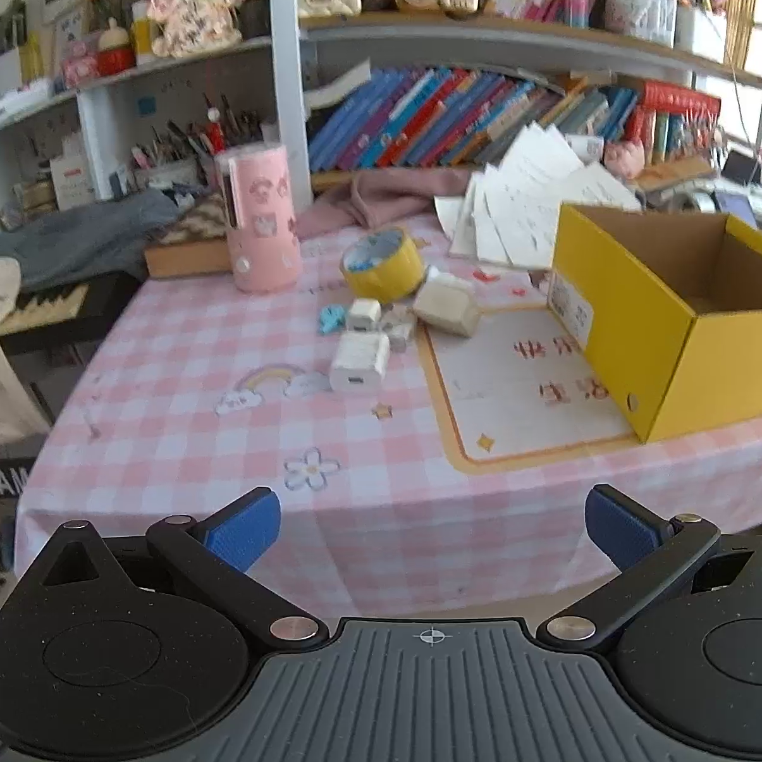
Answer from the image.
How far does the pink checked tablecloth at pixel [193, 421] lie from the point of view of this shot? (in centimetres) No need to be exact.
36 cm.
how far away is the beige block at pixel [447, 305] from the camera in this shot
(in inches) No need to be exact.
17 in.
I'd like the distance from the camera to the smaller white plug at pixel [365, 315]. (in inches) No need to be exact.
17 in.
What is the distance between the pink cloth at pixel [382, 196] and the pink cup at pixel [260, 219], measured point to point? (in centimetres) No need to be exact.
28 cm.
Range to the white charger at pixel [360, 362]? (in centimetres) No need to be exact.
38 cm.
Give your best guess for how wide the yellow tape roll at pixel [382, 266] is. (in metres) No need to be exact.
0.08 m.
